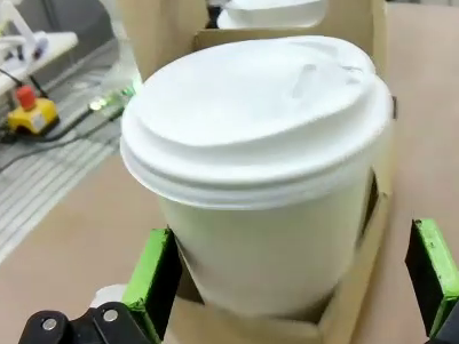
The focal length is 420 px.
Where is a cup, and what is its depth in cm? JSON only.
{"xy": [254, 136], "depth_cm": 10.3}
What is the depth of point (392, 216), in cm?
29.6
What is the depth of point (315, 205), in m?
0.11
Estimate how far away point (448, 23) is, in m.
0.59
